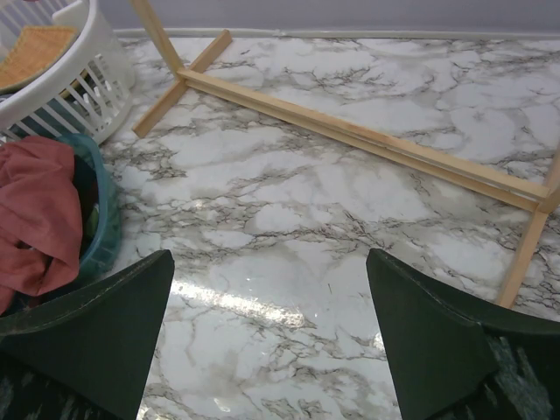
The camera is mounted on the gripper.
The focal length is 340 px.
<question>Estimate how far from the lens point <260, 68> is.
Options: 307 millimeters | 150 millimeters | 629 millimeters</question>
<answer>629 millimeters</answer>
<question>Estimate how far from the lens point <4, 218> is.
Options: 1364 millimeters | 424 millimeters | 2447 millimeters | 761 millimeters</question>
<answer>424 millimeters</answer>
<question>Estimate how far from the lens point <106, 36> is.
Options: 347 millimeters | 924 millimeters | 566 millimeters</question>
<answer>566 millimeters</answer>
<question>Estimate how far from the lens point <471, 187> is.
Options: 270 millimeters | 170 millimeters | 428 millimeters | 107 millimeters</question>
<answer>428 millimeters</answer>
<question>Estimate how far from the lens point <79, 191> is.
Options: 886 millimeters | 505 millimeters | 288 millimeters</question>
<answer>505 millimeters</answer>
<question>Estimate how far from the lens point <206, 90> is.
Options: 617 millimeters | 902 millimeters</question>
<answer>617 millimeters</answer>
